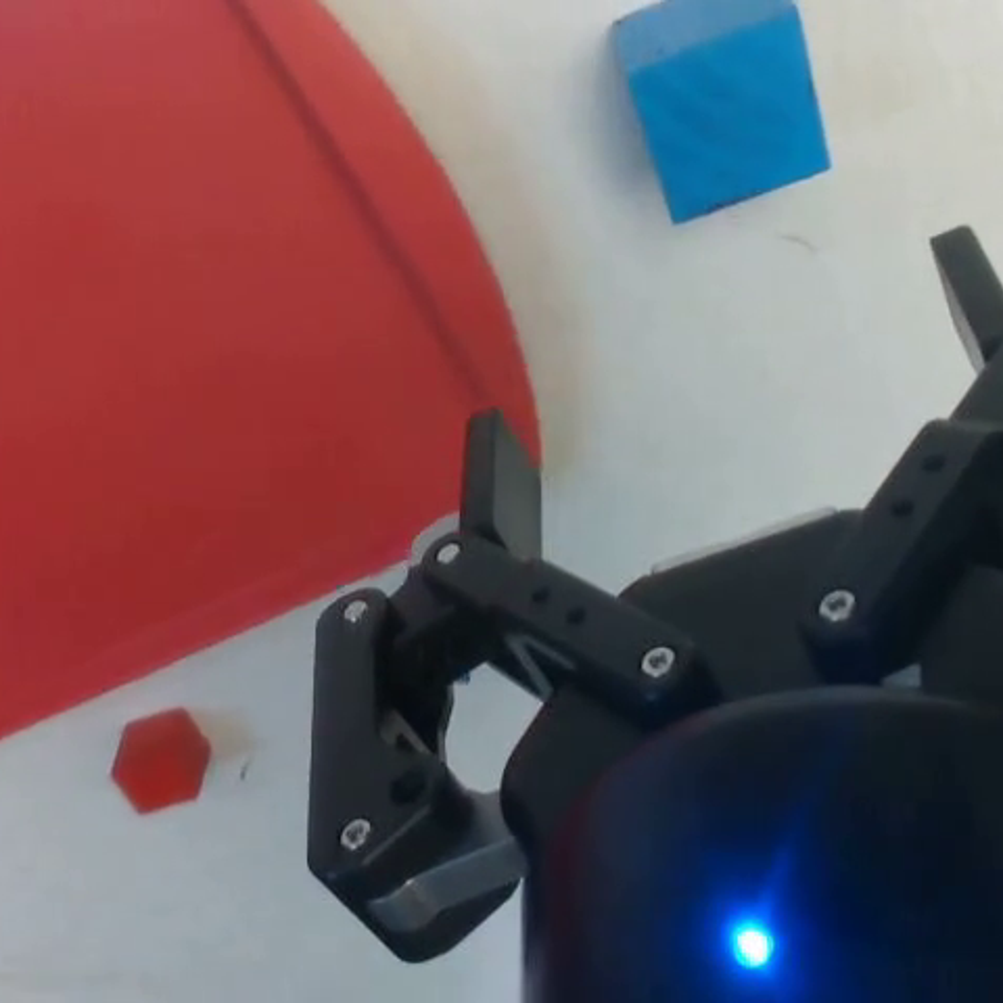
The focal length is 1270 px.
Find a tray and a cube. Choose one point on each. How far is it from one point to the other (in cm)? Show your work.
Tray: pixel (120, 356), depth ~ 45.5 cm
Cube: pixel (724, 99), depth ~ 36.1 cm
Difference across the image ~ 21.1 cm
Depth difference = 45.5 - 36.1 = 9.4 cm
Distance = sqrt(difference across the image**2 + depth difference**2) = sqrt(21.1**2 + 9.4**2) = 23.1 cm
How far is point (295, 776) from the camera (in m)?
0.596
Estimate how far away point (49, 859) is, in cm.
62.3
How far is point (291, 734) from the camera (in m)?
0.579
